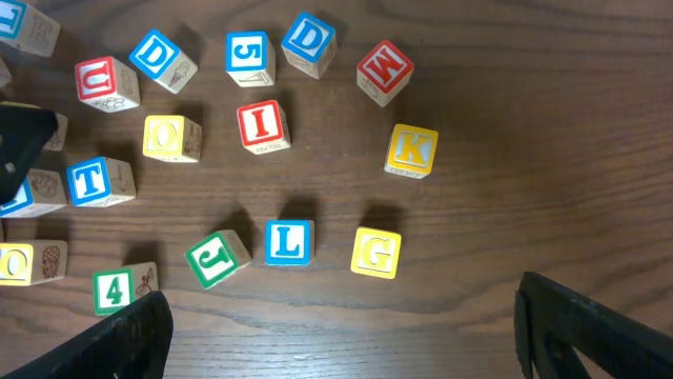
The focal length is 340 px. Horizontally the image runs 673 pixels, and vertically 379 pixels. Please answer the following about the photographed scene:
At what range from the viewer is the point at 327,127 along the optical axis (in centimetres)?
27.0

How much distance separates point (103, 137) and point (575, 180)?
376mm

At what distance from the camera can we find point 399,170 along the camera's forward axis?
0.800 ft

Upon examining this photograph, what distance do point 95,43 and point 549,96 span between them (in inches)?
14.79

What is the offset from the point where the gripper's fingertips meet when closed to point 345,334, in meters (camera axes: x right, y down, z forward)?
(0.009, 0.075, 0.160)

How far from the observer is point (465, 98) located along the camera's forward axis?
0.871ft

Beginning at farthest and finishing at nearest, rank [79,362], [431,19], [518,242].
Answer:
1. [431,19]
2. [518,242]
3. [79,362]

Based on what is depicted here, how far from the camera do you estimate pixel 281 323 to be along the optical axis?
0.848ft

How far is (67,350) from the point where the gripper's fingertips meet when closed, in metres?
0.06

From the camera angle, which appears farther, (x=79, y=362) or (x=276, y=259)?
(x=276, y=259)

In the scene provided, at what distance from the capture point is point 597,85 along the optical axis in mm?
260

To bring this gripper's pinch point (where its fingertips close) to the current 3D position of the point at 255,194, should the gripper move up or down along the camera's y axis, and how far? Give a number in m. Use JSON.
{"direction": "up", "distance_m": 0.030}

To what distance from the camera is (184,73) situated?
26.9 cm

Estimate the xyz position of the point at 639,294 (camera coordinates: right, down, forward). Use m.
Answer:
(0.221, 0.077, 0.244)

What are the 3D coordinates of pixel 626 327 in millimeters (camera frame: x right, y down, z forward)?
(55, 26, 63)

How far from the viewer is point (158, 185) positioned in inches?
10.80

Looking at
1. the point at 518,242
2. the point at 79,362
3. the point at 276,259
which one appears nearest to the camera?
the point at 79,362

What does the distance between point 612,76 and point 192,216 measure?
344 mm

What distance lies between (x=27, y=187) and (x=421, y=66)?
12.23 inches

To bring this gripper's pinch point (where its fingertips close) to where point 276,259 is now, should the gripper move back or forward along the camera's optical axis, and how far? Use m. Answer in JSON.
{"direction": "forward", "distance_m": 0.138}

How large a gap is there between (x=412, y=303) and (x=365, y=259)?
0.195ft

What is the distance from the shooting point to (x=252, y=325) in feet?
0.85

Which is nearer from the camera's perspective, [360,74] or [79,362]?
[79,362]

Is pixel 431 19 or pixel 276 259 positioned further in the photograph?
pixel 431 19

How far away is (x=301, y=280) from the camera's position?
0.855ft

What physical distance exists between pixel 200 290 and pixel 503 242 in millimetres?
234

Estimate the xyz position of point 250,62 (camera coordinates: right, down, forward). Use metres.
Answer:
(-0.059, -0.090, 0.246)
